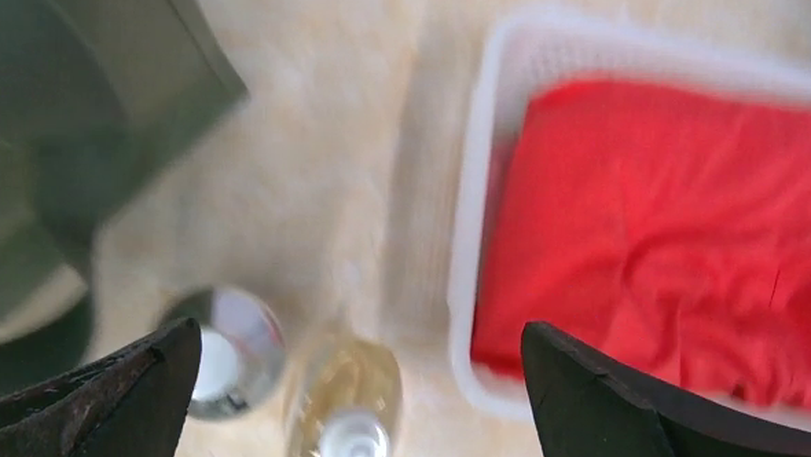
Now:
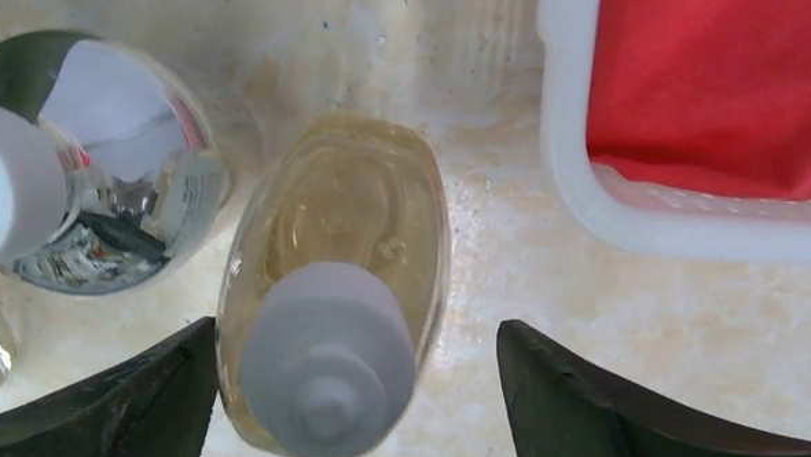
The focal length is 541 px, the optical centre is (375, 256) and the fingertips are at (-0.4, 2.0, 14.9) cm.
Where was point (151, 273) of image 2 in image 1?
[231, 414]
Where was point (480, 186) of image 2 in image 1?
[416, 377]
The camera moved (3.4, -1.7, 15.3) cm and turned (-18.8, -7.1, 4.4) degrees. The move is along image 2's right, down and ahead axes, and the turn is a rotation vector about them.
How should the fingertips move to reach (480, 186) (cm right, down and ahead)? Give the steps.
In image 1: (416, 377)
Lens distortion: small
Without the rotation = (416, 377) rotated by (18.8, 7.1, -4.4) degrees = (486, 192)
Disparity in x = 486 - 480 = 6 px, too small to triangulate
Estimated depth ~ 26.4 cm
Right of the camera = (x - centre x) * depth / focal length = (480 - 375) * 26.4 / 541 = 5.1 cm
Down from the camera = (y - centre y) * depth / focal length = (186 - 256) * 26.4 / 541 = -3.4 cm
Offset = (right, down, depth) - fingertips = (5.1, -3.4, 26.4) - (-0.4, 2.0, 14.9) = (5.5, -5.4, 11.5) cm
Is that point where the fingertips would close? no
